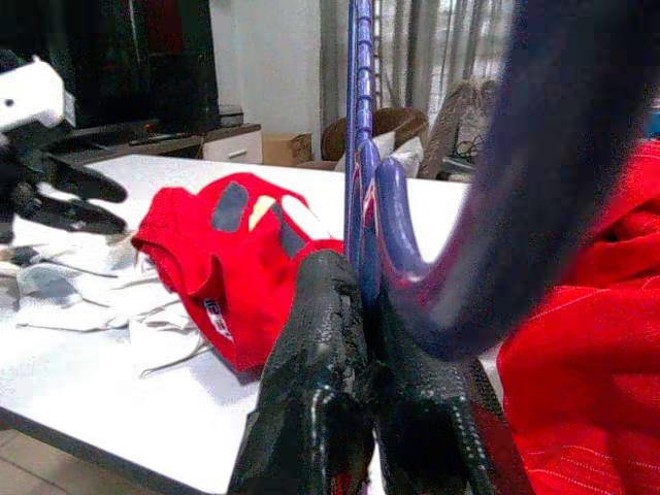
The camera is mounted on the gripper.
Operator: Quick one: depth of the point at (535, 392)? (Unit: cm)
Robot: 19.3 centimetres, roughly.
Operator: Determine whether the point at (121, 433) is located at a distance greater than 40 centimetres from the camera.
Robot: No
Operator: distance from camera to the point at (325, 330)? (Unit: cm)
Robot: 6.4 centimetres, roughly.
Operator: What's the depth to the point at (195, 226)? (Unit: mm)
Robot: Roughly 367 millimetres.
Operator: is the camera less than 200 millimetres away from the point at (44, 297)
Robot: No
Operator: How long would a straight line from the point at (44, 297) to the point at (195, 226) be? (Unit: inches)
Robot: My estimate is 5.4 inches.
